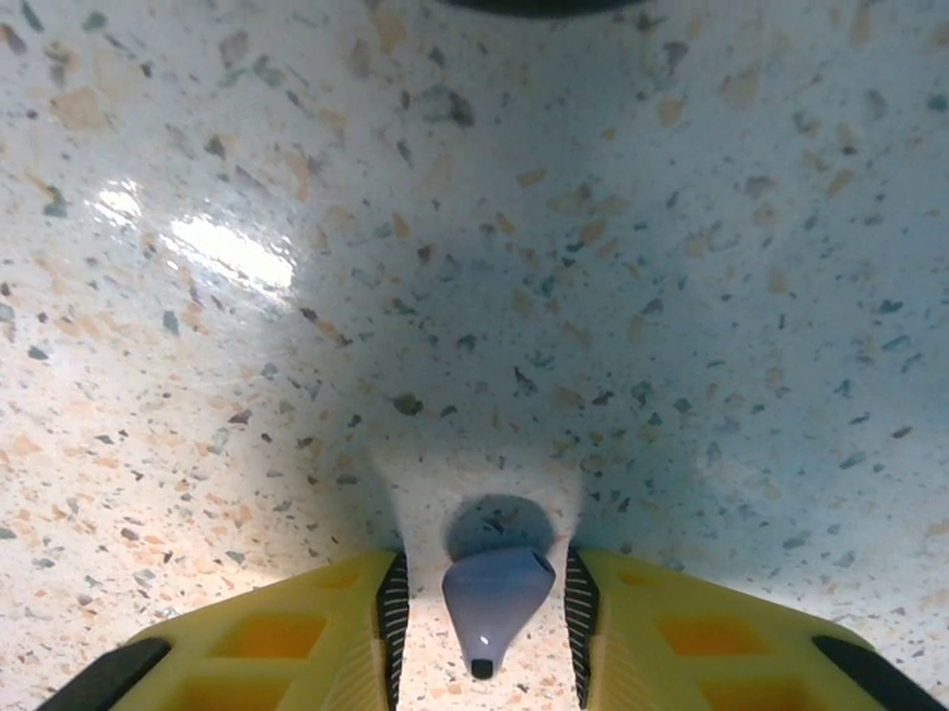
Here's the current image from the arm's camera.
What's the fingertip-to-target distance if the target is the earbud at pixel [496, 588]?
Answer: 0.4 inches
